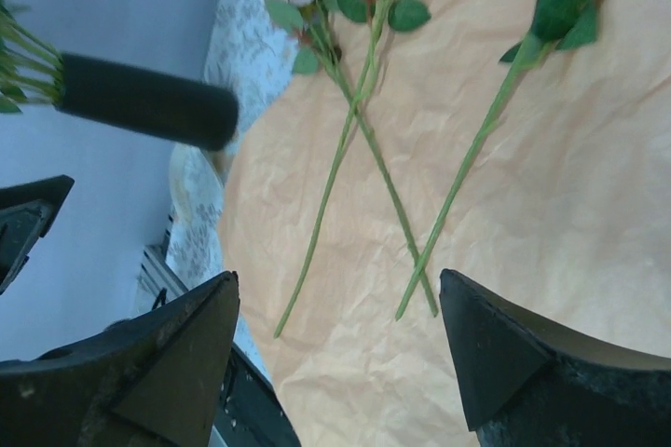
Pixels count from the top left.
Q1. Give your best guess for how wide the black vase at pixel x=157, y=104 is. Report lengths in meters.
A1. 0.081

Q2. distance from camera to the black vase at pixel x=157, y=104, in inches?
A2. 20.4

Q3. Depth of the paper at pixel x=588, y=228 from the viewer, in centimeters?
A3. 24.6

